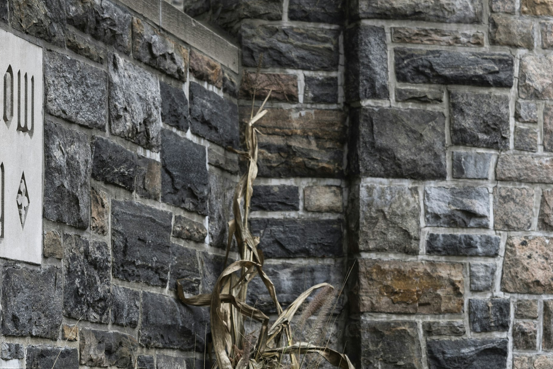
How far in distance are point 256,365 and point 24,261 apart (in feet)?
8.04

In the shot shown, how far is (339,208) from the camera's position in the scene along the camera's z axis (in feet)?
34.8

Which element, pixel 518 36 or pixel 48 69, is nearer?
pixel 48 69

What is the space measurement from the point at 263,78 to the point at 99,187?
9.32 feet

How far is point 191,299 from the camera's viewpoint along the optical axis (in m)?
9.13

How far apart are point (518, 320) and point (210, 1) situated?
205 centimetres

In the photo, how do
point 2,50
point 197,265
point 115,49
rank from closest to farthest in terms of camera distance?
1. point 2,50
2. point 115,49
3. point 197,265

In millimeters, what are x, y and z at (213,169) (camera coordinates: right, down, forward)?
(-263, -64, 9954)

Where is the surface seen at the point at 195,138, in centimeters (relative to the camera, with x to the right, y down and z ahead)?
(-33, -18, 949)

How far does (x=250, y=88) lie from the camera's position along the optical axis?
10.5 m

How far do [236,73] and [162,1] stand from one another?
5.72ft

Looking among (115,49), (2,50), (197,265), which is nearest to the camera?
(2,50)

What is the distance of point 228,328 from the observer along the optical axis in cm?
935

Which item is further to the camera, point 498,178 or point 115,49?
point 498,178

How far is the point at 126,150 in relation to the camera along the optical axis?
8.11m

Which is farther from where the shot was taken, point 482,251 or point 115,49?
point 482,251

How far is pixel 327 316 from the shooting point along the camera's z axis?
10277mm

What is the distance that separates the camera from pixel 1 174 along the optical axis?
21.1 ft

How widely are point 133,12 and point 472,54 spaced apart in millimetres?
2807

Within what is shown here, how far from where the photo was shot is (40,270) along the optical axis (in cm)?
687

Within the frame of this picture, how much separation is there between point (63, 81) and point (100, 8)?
61cm

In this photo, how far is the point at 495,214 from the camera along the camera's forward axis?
1067cm

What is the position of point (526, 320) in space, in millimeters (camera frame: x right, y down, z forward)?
(1131, 614, 10693)
